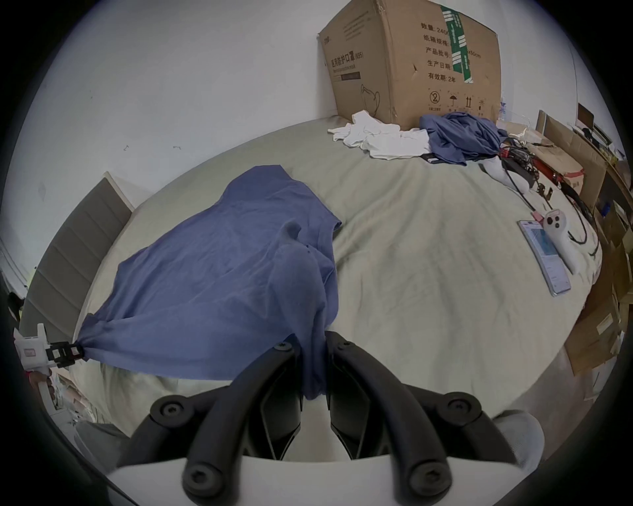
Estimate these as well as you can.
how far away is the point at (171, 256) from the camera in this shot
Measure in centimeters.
It's 33 centimeters away.
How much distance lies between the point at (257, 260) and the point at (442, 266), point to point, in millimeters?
Just about 253 millimeters.
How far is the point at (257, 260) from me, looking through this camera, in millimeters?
Close to 266 millimeters.
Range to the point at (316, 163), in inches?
Close to 17 inches.
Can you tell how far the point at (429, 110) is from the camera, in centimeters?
That's 38 centimeters.
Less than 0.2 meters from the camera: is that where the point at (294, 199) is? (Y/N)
N
